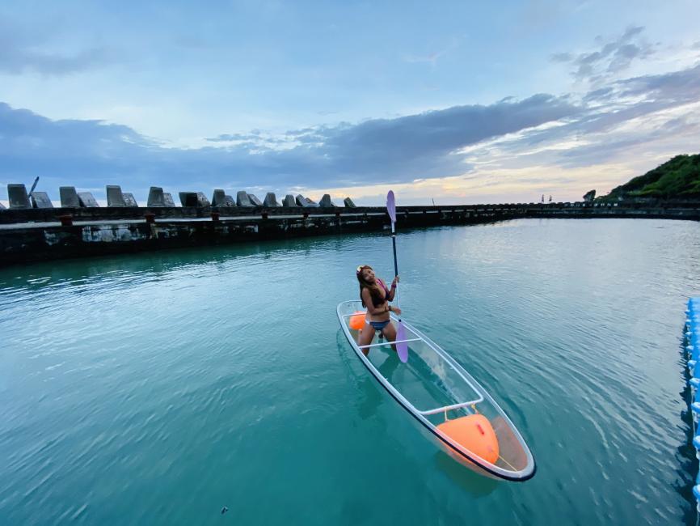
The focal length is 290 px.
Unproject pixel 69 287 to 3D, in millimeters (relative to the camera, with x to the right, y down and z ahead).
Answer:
(-12953, 1137, 13320)

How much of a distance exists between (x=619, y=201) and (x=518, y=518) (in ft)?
259

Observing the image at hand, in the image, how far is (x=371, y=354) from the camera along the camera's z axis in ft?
23.5

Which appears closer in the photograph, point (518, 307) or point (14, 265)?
point (518, 307)

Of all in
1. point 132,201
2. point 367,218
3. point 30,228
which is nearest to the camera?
point 30,228

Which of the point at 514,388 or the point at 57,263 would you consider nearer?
the point at 514,388

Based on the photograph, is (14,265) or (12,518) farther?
(14,265)

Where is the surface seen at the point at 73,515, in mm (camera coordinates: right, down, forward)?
(-3533, 3223, 3697)

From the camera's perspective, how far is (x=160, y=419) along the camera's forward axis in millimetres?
5305

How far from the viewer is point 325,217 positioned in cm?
3331

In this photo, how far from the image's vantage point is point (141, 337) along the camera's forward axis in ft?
27.8

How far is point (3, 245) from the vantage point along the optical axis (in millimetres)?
16656

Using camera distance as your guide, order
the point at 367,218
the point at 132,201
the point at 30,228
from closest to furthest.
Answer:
the point at 30,228
the point at 132,201
the point at 367,218

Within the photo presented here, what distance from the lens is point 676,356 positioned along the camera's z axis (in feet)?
23.1

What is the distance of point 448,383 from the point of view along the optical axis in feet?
18.3

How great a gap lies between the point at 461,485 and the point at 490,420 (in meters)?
0.99

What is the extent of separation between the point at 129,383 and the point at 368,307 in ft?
18.2

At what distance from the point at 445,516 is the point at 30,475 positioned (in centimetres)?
596

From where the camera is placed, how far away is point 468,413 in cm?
462

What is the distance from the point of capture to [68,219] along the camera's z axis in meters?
18.7

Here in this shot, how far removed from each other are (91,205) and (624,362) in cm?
2966

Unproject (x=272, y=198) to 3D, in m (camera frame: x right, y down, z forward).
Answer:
(-8.39, -6.99, 31.41)

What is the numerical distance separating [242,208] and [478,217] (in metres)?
45.5
